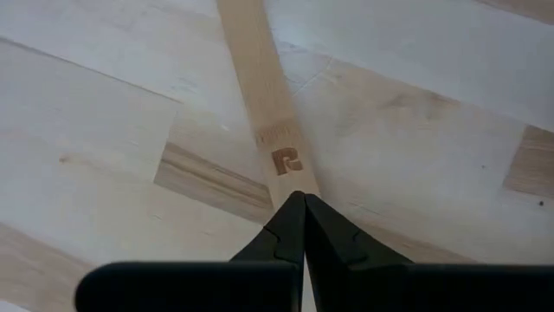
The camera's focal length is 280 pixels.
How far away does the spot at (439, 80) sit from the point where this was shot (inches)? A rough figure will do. About 5 in from the camera.
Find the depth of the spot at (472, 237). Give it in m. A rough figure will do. 0.13 m or so.
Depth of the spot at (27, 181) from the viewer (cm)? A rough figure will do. The spot at (27, 181) sits about 15 cm away.
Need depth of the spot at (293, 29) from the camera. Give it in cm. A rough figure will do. About 13 cm from the camera.
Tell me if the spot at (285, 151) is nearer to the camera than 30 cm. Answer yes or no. yes
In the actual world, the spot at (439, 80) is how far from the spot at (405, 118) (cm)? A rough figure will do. About 2 cm apart.
